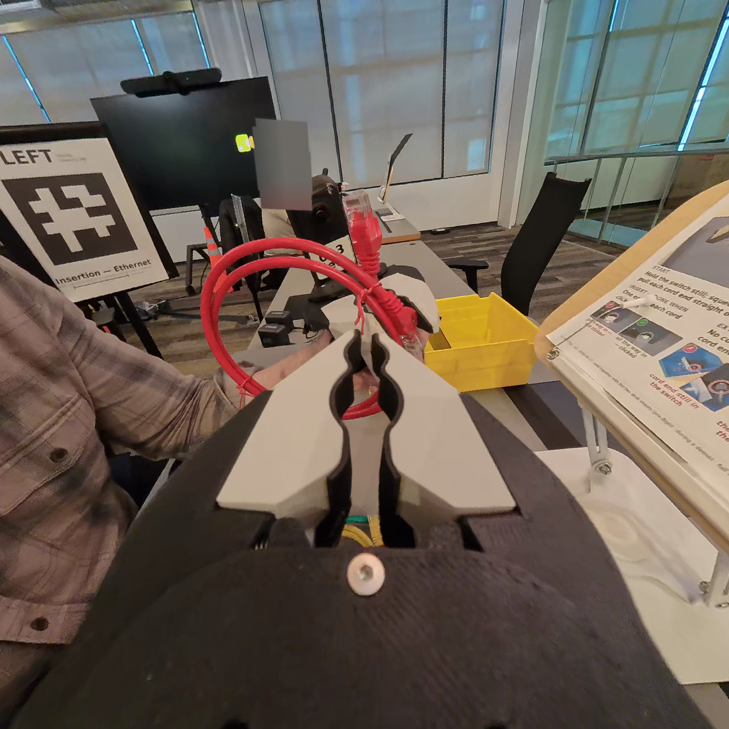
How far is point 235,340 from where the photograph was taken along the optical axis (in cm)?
256.1

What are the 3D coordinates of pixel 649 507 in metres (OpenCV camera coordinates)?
(0.321, 0.161, 0.344)

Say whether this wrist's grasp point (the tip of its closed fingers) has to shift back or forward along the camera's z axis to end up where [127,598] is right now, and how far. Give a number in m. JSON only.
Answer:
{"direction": "back", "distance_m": 0.103}

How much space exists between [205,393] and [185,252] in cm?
539.4

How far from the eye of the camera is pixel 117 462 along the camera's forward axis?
1.733ft

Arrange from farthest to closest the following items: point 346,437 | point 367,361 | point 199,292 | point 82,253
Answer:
point 199,292 > point 82,253 > point 367,361 > point 346,437

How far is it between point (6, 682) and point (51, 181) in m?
0.750

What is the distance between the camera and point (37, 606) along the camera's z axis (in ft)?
0.892

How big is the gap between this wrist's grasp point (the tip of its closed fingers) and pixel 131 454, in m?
0.610

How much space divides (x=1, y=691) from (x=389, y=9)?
18.858 ft

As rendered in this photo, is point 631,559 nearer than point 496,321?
Yes

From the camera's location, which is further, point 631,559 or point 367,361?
point 631,559

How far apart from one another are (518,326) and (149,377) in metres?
0.586

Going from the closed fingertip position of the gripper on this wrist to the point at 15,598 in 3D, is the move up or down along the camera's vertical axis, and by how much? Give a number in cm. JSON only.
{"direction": "down", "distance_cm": 21.7}

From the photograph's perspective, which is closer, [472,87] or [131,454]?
[131,454]

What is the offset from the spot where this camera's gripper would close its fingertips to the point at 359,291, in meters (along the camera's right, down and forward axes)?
(-0.003, -0.025, 0.015)

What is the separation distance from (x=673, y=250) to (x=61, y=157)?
94.9 centimetres

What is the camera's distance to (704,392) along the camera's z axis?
21.6cm

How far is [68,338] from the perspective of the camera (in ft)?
1.066

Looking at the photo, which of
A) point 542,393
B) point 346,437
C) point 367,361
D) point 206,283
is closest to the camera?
point 346,437

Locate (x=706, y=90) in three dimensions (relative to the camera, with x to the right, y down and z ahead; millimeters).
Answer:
(4601, -3682, 4116)

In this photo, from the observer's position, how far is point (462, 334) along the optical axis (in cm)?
68.9

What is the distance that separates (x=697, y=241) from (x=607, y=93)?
19.776ft

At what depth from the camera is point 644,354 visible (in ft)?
0.854

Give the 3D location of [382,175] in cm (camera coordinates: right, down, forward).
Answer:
(27.8, -285.7, 461.7)

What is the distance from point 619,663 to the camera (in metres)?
0.041

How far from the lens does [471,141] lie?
446.2 cm
